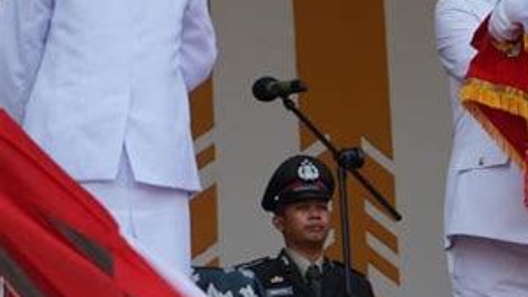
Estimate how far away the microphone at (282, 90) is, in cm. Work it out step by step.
Opposite edges: (251, 89), (307, 89)
Physical span across the view ≈ 14.5 cm
Apparent span = 307 - 251 = 56 px
Focal length ≈ 4210 px
Distance = focal length × physical span / apparent span = 4210 × 14.5 / 56 = 1090.1 cm
